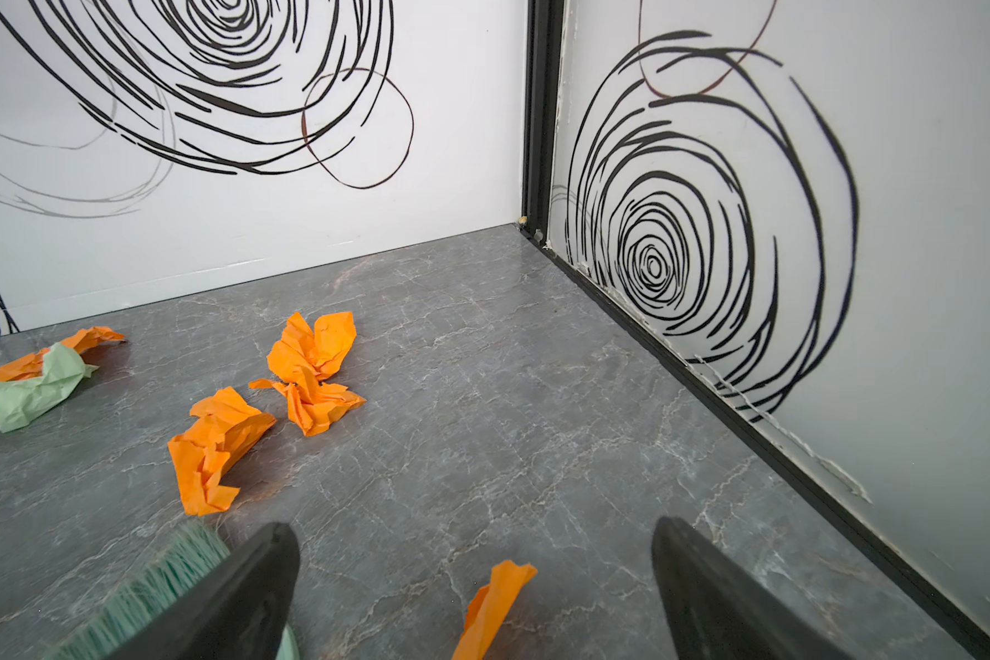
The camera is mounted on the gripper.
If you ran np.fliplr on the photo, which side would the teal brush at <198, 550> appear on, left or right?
Right.
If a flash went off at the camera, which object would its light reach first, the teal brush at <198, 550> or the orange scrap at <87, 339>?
The teal brush.
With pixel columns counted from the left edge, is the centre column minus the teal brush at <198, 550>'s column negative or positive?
Positive.
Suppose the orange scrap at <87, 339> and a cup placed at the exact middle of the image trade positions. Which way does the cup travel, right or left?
Left.
